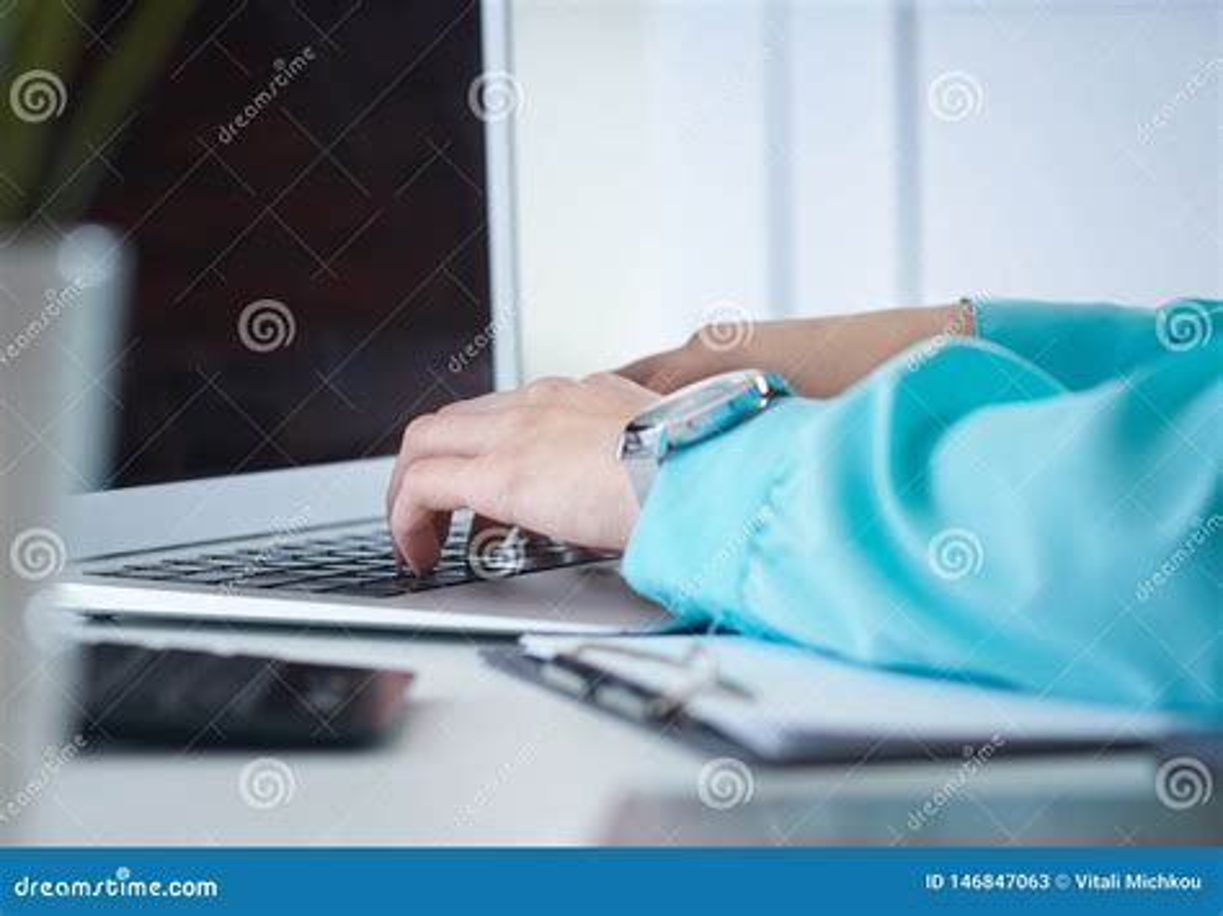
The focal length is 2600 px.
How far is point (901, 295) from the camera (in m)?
1.330
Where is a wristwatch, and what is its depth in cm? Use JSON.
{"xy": [692, 419], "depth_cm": 104.0}
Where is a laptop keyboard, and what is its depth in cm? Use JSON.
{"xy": [354, 566], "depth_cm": 115.8}
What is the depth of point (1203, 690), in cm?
94.3
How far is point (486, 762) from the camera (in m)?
0.891
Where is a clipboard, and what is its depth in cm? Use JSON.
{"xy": [783, 734], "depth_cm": 86.1}
